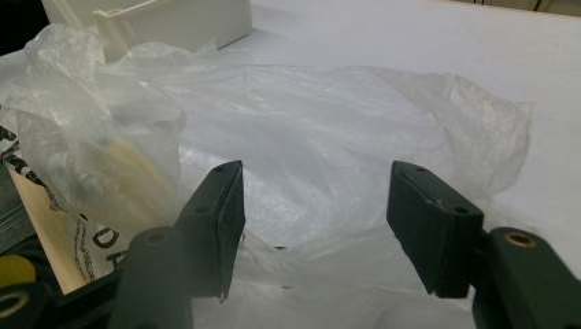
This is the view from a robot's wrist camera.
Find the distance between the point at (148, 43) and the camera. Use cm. 29.7cm.
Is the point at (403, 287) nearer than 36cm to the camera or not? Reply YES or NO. YES.
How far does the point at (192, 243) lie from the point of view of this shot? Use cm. 7.0cm.
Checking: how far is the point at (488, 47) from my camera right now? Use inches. 12.3in.
